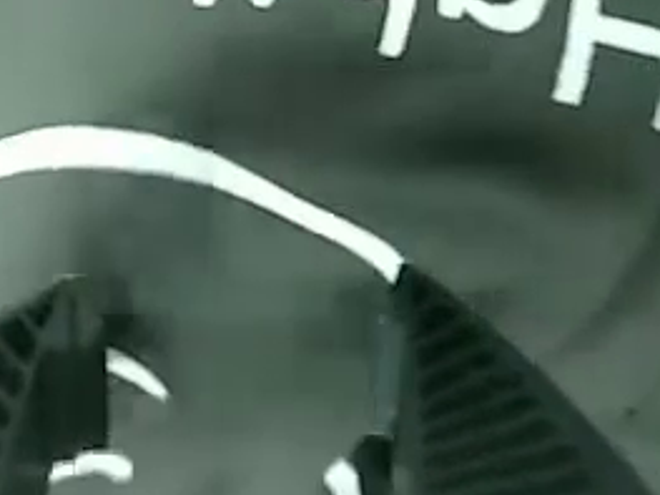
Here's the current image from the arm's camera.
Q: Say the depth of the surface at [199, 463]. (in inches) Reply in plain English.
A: The range from the camera to the surface at [199, 463] is 5.2in.
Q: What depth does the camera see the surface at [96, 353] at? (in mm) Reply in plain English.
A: From where the picture was taken, the surface at [96, 353] is about 121mm away.
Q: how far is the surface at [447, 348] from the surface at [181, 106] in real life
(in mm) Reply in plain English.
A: Going straight from the surface at [181, 106] to the surface at [447, 348] covers 39mm.
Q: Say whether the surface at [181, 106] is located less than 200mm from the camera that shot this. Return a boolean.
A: True
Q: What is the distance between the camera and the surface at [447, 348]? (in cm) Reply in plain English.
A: The range from the camera to the surface at [447, 348] is 11.7cm.
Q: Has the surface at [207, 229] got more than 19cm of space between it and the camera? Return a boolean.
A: False
